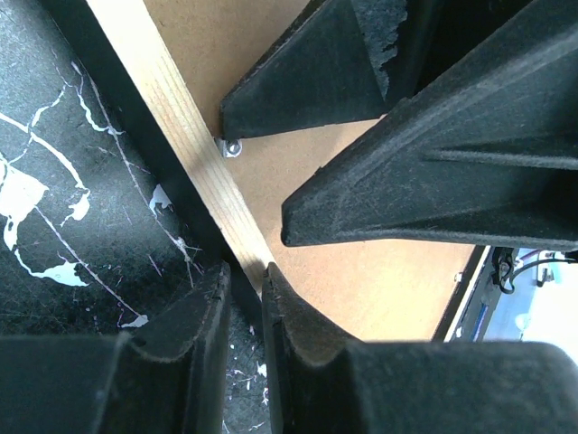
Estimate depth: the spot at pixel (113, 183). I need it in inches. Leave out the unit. 4.5
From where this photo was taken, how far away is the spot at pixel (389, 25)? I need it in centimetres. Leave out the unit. 12.8
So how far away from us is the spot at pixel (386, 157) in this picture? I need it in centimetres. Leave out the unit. 8.4
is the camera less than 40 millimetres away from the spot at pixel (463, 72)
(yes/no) no
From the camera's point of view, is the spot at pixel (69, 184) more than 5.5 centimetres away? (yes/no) yes
